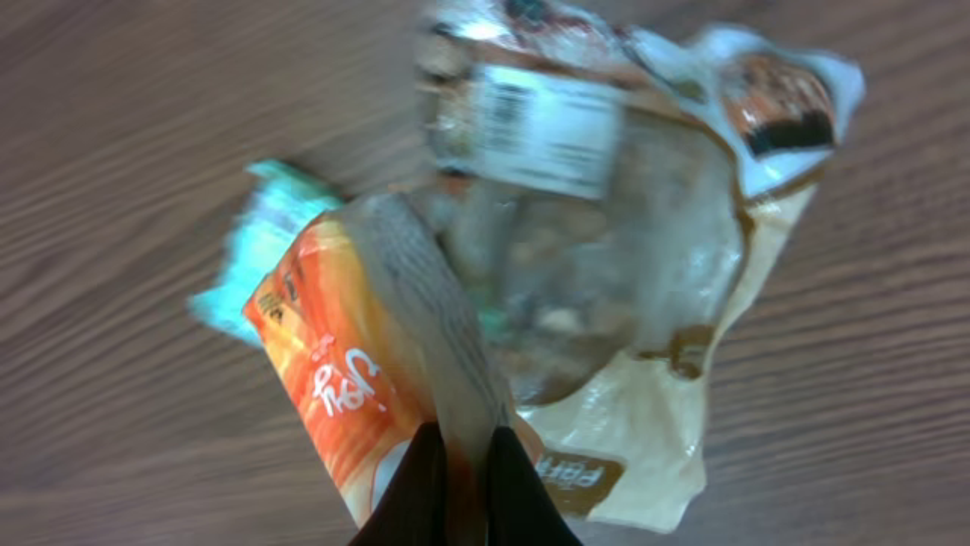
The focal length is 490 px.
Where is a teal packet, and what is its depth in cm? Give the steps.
Pixel: (273, 197)
Endpoints: (221, 331), (301, 171)
Size in pixels = √((301 - 221)² + (331 - 171)²) = 179 px
Real size ≈ 8.3 cm
Distance = focal length × real size / size in pixels = 490 × 8.3 / 179 = 22.7 cm
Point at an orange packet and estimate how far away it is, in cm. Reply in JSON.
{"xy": [356, 387], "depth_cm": 9.7}
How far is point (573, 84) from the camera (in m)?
0.17
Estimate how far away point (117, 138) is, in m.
0.22
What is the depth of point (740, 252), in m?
0.19
